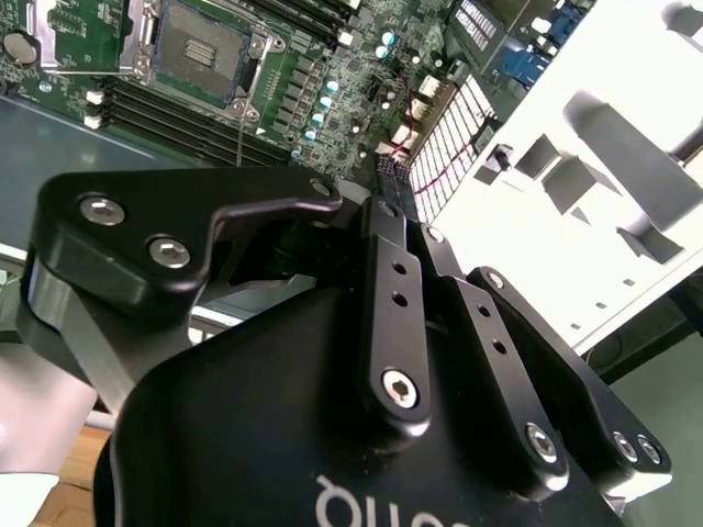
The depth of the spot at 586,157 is 36.2 cm.
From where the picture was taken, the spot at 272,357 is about 7.2 cm away.
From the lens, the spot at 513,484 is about 7.2 cm away.
